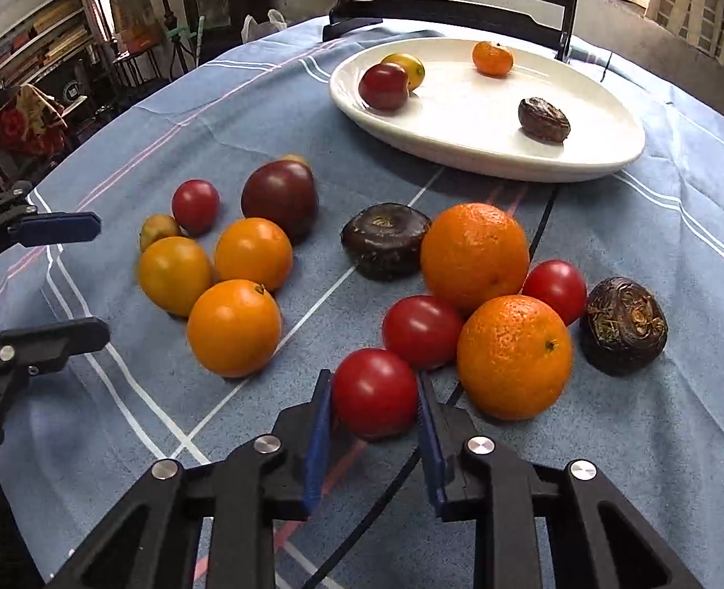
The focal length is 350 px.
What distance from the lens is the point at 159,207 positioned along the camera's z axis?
209 mm

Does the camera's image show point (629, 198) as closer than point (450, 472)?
No

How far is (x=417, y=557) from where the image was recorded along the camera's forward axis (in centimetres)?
9.1

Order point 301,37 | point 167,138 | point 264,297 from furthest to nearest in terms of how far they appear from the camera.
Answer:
point 301,37, point 167,138, point 264,297

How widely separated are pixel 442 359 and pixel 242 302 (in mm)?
75

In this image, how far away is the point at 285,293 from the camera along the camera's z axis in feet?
0.523

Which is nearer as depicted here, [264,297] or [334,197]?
[264,297]

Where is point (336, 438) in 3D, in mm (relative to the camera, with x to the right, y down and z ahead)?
(-10, 53, 119)

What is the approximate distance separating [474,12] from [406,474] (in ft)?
1.721

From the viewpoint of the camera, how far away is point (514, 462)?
0.227 feet

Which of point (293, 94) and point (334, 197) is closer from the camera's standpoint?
point (334, 197)

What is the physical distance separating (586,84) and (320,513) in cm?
38.6

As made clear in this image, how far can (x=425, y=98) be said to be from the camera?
0.826ft

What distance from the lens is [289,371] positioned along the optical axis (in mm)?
136

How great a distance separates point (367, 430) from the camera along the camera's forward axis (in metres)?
0.107

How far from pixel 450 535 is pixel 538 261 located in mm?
132

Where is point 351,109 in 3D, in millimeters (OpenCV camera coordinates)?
(-7, -114, 191)

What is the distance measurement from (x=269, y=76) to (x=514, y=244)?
0.999ft

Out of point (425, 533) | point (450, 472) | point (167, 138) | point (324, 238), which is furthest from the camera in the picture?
point (167, 138)

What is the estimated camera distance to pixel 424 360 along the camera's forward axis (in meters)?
0.120

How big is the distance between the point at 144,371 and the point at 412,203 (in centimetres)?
16.8

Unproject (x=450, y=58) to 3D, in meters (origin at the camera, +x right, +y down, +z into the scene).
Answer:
(0.091, -0.248, 0.291)

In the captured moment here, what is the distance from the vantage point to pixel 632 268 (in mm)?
146
